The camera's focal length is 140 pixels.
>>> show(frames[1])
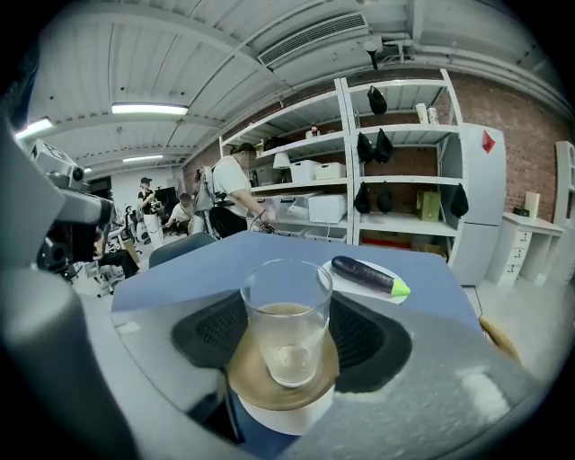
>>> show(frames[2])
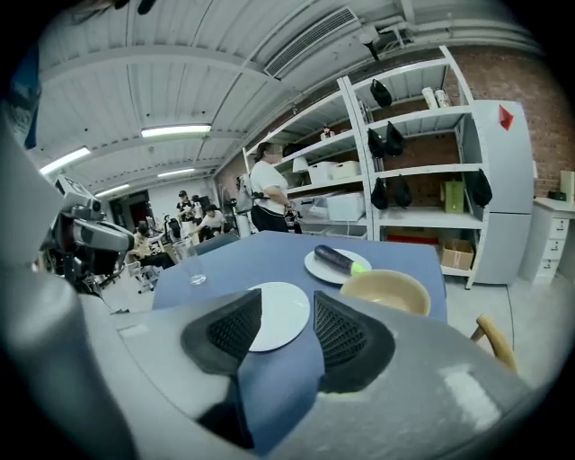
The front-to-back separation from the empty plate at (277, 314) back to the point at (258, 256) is 267 mm.
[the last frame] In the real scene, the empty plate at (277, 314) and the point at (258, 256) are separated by 283 mm, point to point.
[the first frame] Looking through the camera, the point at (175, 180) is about 4368 mm away.
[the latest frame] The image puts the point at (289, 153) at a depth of 1577 mm.
